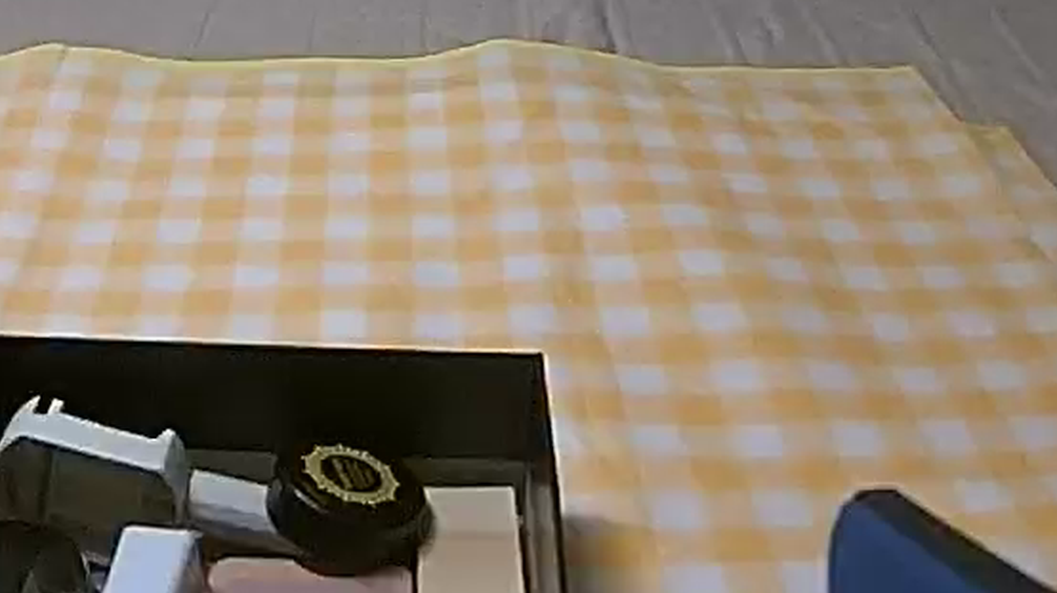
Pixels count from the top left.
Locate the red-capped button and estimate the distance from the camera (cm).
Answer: not visible
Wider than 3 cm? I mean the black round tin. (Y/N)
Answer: Y
